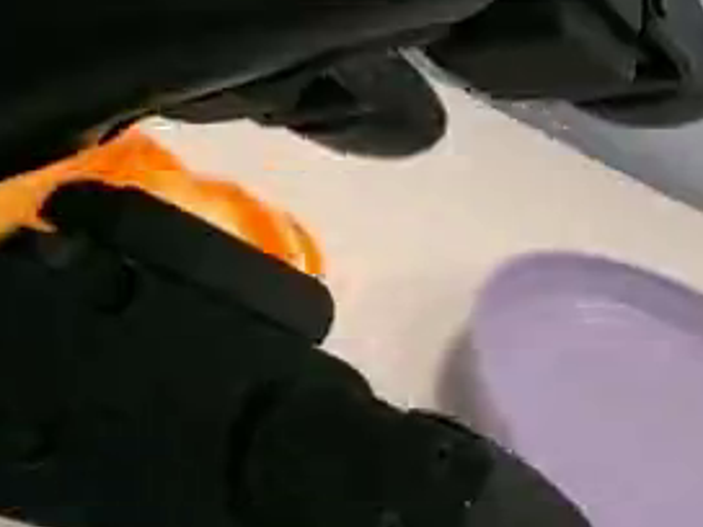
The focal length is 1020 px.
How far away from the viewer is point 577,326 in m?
0.363

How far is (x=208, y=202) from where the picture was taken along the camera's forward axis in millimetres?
265

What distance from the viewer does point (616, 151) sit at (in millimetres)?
552

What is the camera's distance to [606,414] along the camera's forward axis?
1.063ft

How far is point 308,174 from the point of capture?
389 mm

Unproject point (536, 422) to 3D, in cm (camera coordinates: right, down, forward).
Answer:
(5.5, 4.8, 30.3)

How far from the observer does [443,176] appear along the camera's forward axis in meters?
0.434

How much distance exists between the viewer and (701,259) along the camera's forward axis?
1.566ft

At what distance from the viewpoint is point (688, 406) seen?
0.348 m

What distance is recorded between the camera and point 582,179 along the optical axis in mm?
496
